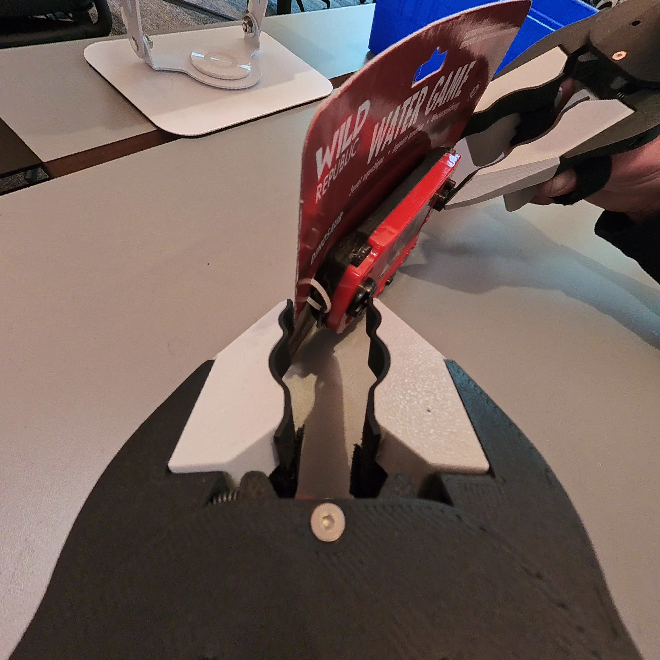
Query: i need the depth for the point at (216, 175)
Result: around 24.6 cm
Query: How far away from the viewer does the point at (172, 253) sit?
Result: around 20.3 cm
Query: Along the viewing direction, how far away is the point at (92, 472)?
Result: around 13.9 cm
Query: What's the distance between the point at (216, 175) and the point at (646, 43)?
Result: around 29.6 cm
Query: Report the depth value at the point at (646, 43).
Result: around 15.9 cm
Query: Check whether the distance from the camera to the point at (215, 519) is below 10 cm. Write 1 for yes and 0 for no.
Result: 1
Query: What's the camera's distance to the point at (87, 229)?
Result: around 19.6 cm
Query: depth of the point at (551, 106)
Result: around 19.5 cm
